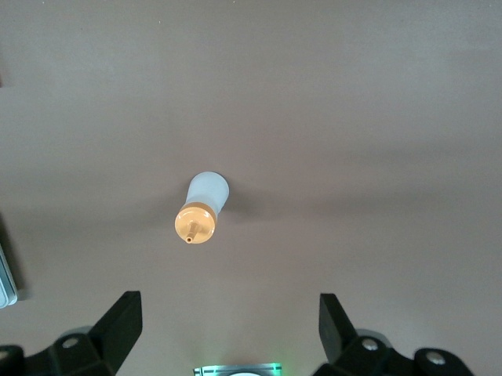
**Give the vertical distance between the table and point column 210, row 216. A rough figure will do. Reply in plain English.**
Point column 210, row 216 is 16cm above the table.

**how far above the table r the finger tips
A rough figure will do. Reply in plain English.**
The tool tip's height over the table is 39cm.

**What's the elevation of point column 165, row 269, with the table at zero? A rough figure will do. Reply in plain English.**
Relative to the table, the height of point column 165, row 269 is 0cm.

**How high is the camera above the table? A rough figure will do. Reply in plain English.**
The lens's height over the table is 52cm.

